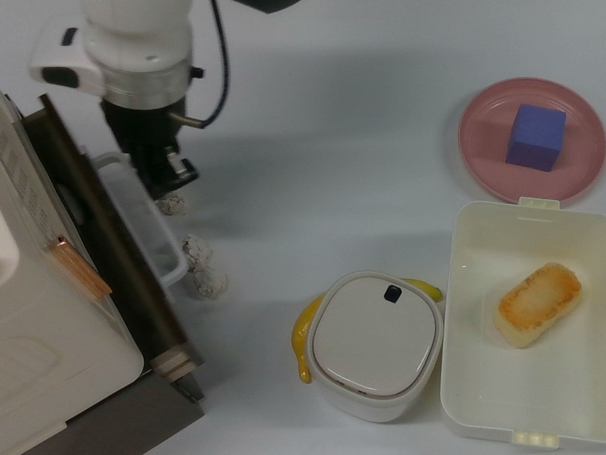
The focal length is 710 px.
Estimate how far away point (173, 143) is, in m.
0.678
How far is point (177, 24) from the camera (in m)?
0.556
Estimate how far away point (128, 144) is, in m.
0.711
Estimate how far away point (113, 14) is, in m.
0.520
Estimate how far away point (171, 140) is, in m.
0.673
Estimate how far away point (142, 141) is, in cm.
65.4
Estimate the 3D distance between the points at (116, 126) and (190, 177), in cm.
8.6
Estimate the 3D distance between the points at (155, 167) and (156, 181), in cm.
2.4
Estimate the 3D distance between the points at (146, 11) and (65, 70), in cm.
11.4
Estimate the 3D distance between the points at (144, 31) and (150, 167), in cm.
20.5
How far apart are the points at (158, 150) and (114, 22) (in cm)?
17.0
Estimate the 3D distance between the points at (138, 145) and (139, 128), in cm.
4.6
